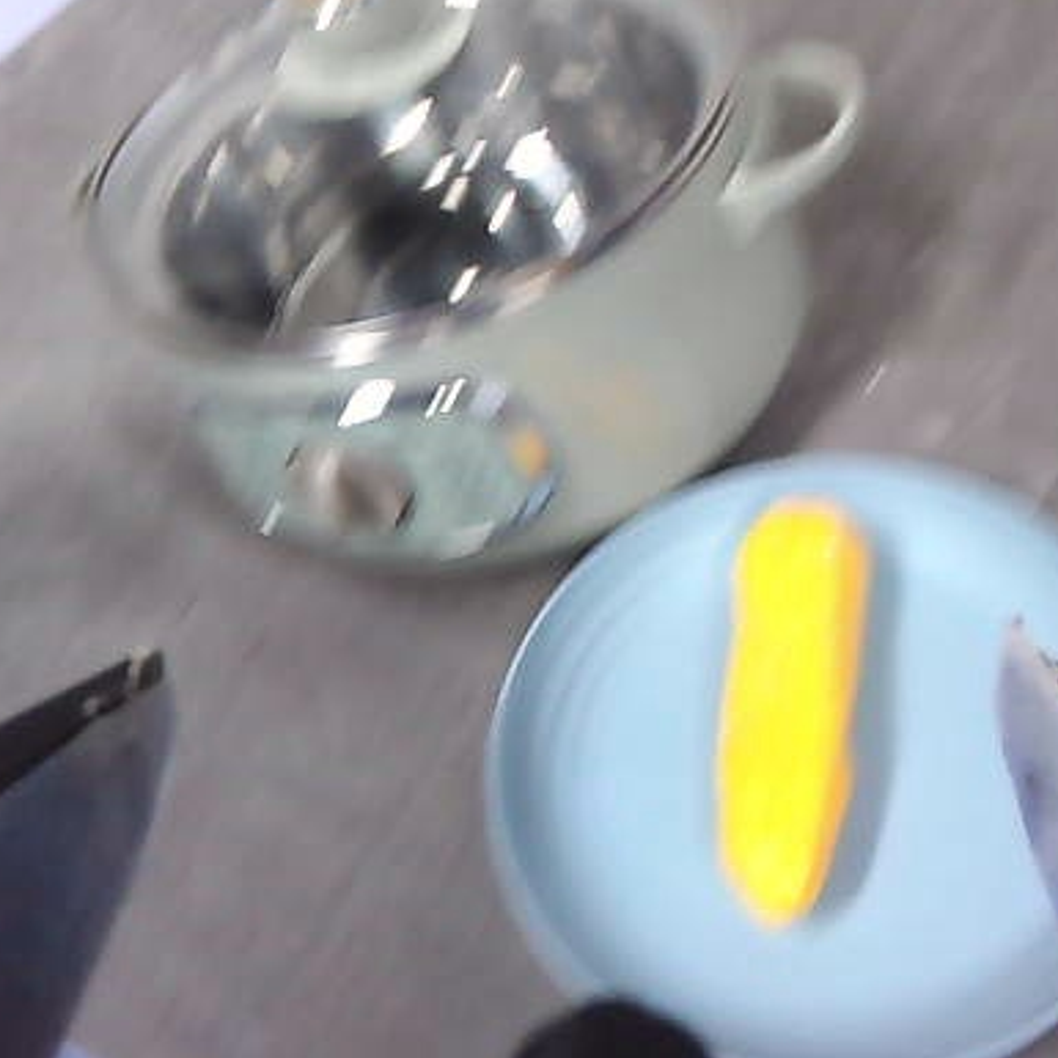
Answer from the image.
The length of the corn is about 13 centimeters.
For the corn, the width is 4 centimeters.
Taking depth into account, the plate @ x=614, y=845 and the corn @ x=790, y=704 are 7 centimeters apart.
